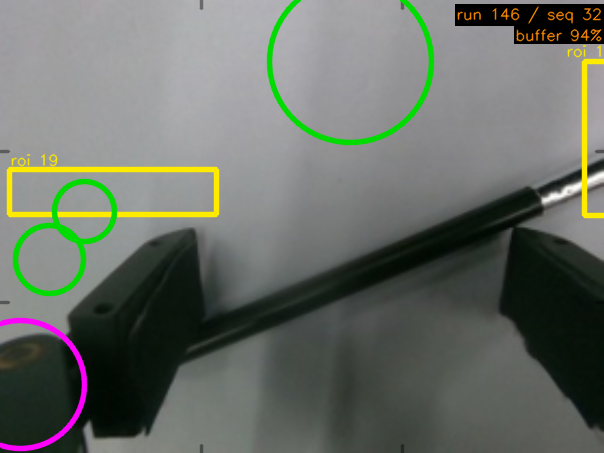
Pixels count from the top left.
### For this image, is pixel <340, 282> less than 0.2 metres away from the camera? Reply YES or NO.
YES

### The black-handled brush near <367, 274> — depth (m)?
0.096

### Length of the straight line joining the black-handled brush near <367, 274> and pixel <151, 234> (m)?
0.052

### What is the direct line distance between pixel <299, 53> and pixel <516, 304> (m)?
0.073

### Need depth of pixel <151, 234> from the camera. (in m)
0.099

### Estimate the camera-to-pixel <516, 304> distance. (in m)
0.082

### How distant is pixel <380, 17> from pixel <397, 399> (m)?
0.092

